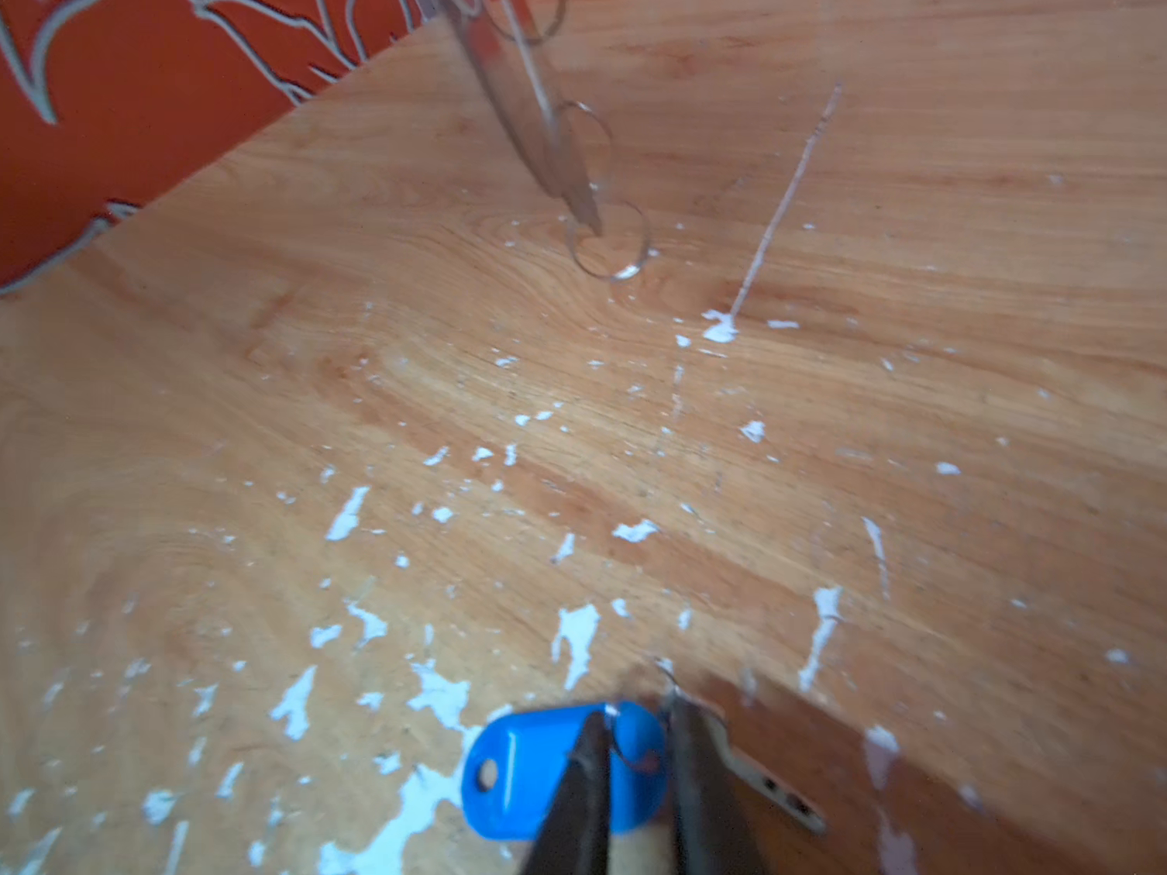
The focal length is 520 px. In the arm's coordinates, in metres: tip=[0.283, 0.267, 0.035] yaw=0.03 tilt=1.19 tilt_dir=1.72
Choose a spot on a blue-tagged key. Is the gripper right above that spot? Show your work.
Blue-tagged key: pixel (518, 756)
Going straight down, the gripper lands at: (653, 747)
Error right in the picture ≈ -0.032 m
Error up in the picture ≈ 0.002 m
Picture right, in the arm's axes = (cos(yaw), sin(yaw)) = (cos(0.03), sin(0.03)) = (1.000, 0.030)
Picture up, in the arm's axes = (-sin(yaw), cos(yaw)) = (-0.030, 1.000)
Move = error right × picture right + error up × picture up = -0.032 × (1.000, 0.030) + 0.002 × (-0.030, 1.000) = (-0.032, 0.001) m
Target = tip + move = (0.283, 0.267) + (-0.032, 0.001) = (0.251, 0.268) m
Length of the move = √((-0.032)² + 0.001²) = 0.032 m
Lined up (within 0.02 m)? 0.032 ≥ 0.02, so no
